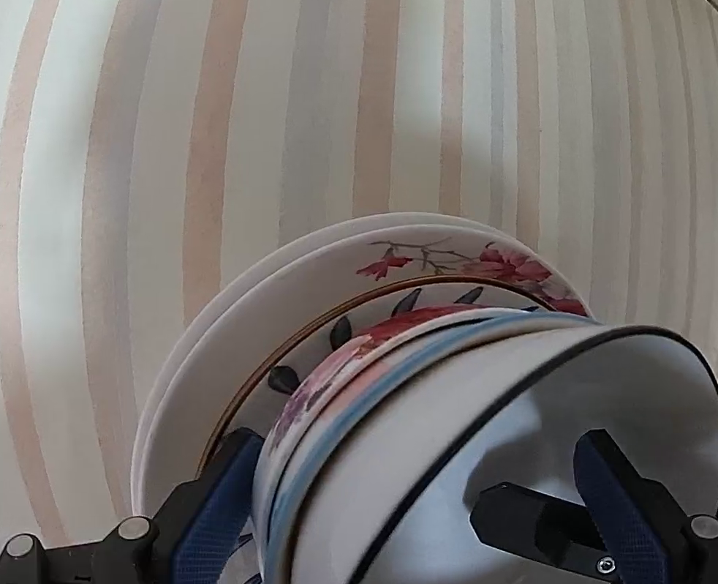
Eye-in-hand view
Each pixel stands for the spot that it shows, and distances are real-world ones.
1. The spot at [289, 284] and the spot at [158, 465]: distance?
6.4 centimetres.
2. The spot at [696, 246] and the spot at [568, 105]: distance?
16.9 centimetres.
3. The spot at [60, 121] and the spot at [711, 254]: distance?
41.4 centimetres.
